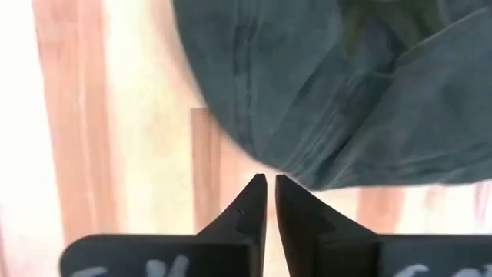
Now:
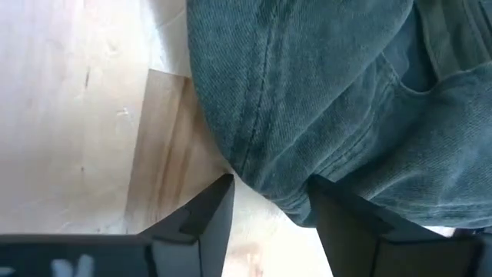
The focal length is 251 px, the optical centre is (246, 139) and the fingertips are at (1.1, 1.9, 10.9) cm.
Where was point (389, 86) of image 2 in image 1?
[357, 79]
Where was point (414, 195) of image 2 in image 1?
[380, 157]
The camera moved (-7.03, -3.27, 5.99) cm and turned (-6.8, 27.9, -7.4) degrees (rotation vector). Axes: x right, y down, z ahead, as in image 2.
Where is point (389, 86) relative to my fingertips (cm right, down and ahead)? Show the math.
Match in image 1: (357, 79)
Lens distortion: small
With the camera's turn undone = (357, 79) rotated by (6.8, -27.9, 7.4) degrees = (238, 60)
Disparity in x = 238 − 389 = -151 px
Pixels from centre = 238 − 246 = -8 px
Depth = (focal length × move right − pixels from centre × move ahead) / disparity = (251 × (-7.03) − (-8) × 5.99) / (-151) = (-1764.53 − (-47.92)) / (-151) = -1716.61 / (-151) = 11.4 cm
Right of the camera = (x − centre x) × depth / focal length = (389 − 246) × 11.4 / 251 = 6.5 cm
Down from the camera = (y − centre y) × depth / focal length = (86 − 139) × 11.4 / 251 = -2.4 cm
From the fingertips = (right, down, depth) − fingertips = (6.5, -2.4, 11.4) − (1.1, 1.9, 10.9) = (5.4, -4.3, 0.5) cm
Would closing now pinch that exact spot? no
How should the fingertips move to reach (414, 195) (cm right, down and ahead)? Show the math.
Match in image 1: (380, 157)
Lens distortion: small
With the camera's turn undone = (380, 157) rotated by (6.8, -27.9, 7.4) degrees = (246, 134)
Disparity in x = 246 − 414 = -168 px
Pixels from centre = 246 − 246 = 0 px
Depth = (focal length × move right − pixels from centre × move ahead) / disparity = (251 × (-7.03) − 0 × 5.99) / (-168) = (-1764.53 − 0) / (-168) = -1764.53 / (-168) = 10.5 cm
Right of the camera = (x − centre x) × depth / focal length = (414 − 246) × 10.5 / 251 = 7.0 cm
Down from the camera = (y − centre y) × depth / focal length = (195 − 139) × 10.5 / 251 = 2.3 cm
From the fingertips = (right, down, depth) − fingertips = (7.0, 2.3, 10.5) − (1.1, 1.9, 10.9) = (5.9, 0.4, -0.4) cm
Would closing now pinch that exact spot? no
